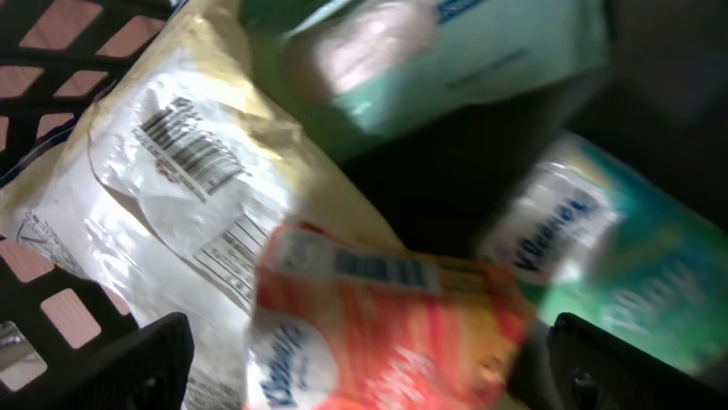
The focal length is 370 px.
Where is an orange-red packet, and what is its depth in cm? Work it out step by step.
Location: (388, 330)
Edge pixels: (253, 316), (518, 344)
Span in pixels = √((518 - 253)² + (344 - 316)²) = 266 px
Physical span ≈ 6.9 cm
Distance from the camera = focal length × physical span / span in pixels = 370 × 6.9 / 266 = 9.6 cm
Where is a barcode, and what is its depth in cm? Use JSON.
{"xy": [193, 148], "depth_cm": 9.9}
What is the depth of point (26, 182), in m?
0.12
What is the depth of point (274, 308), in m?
0.09
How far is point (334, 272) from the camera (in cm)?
9.7
